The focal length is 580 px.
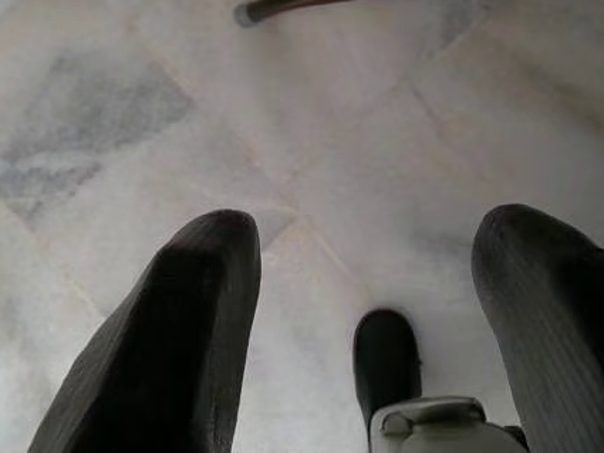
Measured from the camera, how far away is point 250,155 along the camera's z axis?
2.244 feet

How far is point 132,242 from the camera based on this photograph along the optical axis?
0.697 metres

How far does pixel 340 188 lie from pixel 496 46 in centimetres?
24.9

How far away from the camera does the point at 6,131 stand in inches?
28.29

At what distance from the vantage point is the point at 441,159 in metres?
0.661

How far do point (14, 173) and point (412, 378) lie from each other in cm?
53.0

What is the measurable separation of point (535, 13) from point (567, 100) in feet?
0.360

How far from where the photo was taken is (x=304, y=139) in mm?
678

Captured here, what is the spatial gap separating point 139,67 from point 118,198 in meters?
0.161

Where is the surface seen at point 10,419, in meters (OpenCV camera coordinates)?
(-0.343, 0.227, 0.709)

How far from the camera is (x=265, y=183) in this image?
0.681 metres

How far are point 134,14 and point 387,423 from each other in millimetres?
566

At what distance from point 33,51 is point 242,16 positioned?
0.267 meters

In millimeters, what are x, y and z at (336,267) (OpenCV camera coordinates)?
(40, 47, 671)

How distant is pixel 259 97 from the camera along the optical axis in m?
0.685

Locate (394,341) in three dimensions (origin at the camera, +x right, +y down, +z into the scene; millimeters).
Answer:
(103, 126, 642)

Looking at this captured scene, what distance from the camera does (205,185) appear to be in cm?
68.9

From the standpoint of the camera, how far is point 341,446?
2.178 feet
